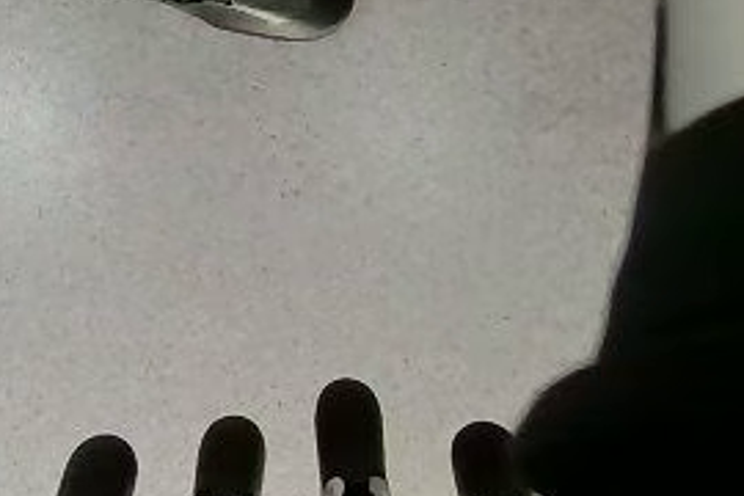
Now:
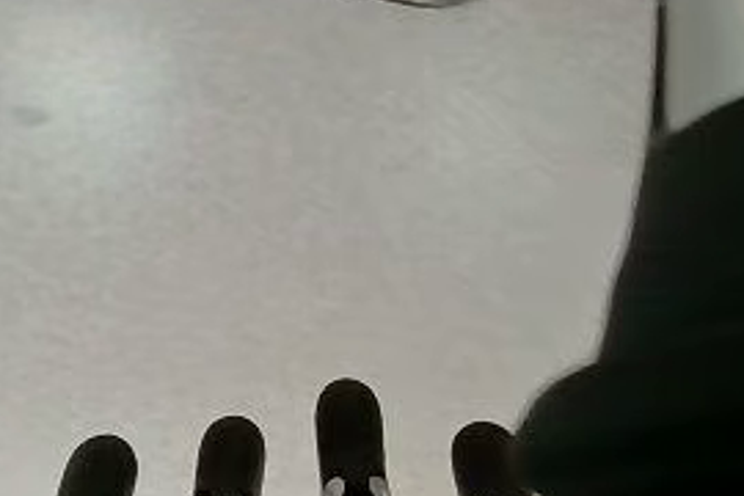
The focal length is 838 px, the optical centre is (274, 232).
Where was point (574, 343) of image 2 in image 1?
[489, 343]
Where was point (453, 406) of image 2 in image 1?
hidden
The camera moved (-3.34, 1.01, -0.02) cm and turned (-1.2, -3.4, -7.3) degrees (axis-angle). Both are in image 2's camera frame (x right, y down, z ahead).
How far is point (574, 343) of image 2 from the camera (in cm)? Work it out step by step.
Same point in image 1: (489, 343)
Lens distortion: small
Without the rotation = (489, 343) rotated by (1.2, 3.4, 7.3) degrees = (527, 357)
Parallax in x = 527 − 574 = -47 px
Pixels from centre = 527 − 274 = 253 px
Depth = (focal length × move right − pixels from centre × move ahead) / parallax = (838 × (-3.34) − 253 × (-0.02)) / (-47) = (-2798.92 − (-5.06)) / (-47) = -2793.86 / (-47) = 59.4 cm
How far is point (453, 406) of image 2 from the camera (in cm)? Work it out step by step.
Same point in image 1: hidden, so can't triangulate
Depth by eye ≈ 62.8 cm
